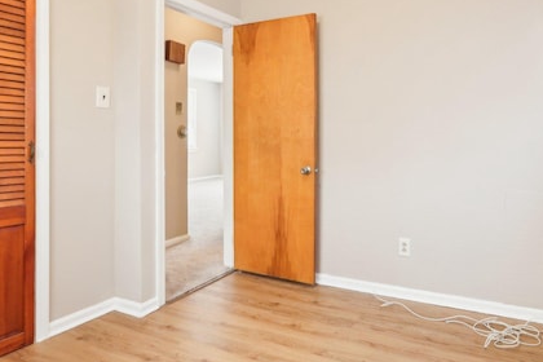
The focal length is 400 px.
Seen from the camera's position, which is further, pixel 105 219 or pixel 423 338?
pixel 105 219

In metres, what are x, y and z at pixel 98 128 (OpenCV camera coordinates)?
(-1.06, -0.34, 2.60)

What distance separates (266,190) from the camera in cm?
320

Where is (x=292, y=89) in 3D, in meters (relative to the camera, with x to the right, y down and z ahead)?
(0.17, -0.70, 2.97)

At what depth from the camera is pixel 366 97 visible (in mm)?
2796

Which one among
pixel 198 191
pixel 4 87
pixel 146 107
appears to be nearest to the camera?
pixel 4 87

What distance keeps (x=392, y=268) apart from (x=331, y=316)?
58cm

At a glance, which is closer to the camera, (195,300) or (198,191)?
(195,300)

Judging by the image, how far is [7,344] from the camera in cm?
232

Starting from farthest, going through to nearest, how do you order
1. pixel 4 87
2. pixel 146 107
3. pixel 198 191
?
pixel 198 191 → pixel 146 107 → pixel 4 87

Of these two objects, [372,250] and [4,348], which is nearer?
[4,348]

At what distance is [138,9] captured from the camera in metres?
2.51

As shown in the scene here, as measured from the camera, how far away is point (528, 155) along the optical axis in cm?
226

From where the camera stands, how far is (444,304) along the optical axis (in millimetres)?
2633

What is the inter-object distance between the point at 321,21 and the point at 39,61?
1.85 meters

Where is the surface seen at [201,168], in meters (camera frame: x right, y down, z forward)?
(-1.78, -0.36, 10.63)

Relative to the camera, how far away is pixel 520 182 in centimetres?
231

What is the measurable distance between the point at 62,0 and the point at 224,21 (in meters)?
1.18

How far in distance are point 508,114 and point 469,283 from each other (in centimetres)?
113

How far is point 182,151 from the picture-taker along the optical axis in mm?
4425

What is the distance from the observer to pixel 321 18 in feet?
9.59

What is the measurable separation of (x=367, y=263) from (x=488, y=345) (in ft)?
3.20

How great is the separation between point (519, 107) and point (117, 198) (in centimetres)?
263
